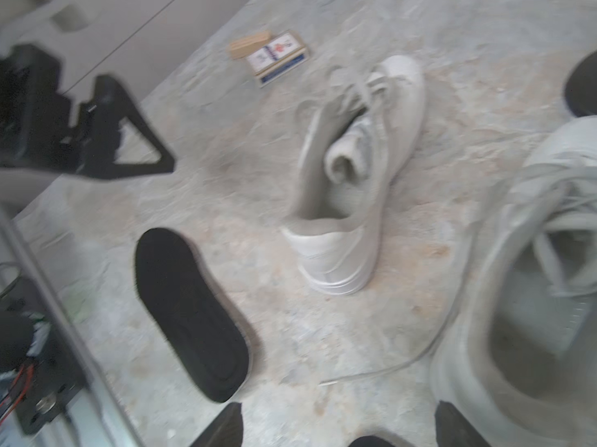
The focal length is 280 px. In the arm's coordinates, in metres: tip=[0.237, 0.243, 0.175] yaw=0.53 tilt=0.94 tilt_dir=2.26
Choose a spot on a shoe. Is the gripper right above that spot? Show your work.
Shoe: pixel (553, 284)
Going straight down, the gripper lands at: (377, 408)
Error right in the image ≈ 0.114 m
Error up in the image ≈ 0.063 m
Image right, in the arm's axes = (cos(yaw), sin(yaw)) = (cos(0.53), sin(0.53)) = (0.863, 0.506)
Image up, in the arm's axes = (-sin(yaw), cos(yaw)) = (-0.506, 0.863)
Move = error right × image right + error up × image up = 0.114 × (0.863, 0.506) + 0.063 × (-0.506, 0.863) = (0.067, 0.112) m
Target = tip + move = (0.237, 0.243) + (0.067, 0.112) = (0.304, 0.355) m
Distance to move = √(0.067² + 0.112²) = 0.131 m
Lined up (within 0.02 m)? 0.131 ≥ 0.02, so no
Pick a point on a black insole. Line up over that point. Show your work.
Black insole: pixel (201, 331)
Going straight down, the gripper lands at: (377, 408)
Error right in the image ≈ -0.183 m
Error up in the image ≈ 0.067 m
Image right, in the arm's axes = (cos(yaw), sin(yaw)) = (cos(0.53), sin(0.53)) = (0.863, 0.506)
Image up, in the arm's axes = (-sin(yaw), cos(yaw)) = (-0.506, 0.863)
Move = error right × image right + error up × image up = -0.183 × (0.863, 0.506) + 0.067 × (-0.506, 0.863) = (-0.192, -0.035) m
Target = tip + move = (0.237, 0.243) + (-0.192, -0.035) = (0.045, 0.208) m
Distance to move = √((-0.192)² + (-0.035)²) = 0.195 m
Lined up already (within 0.02 m)? 0.195 ≥ 0.02, so no
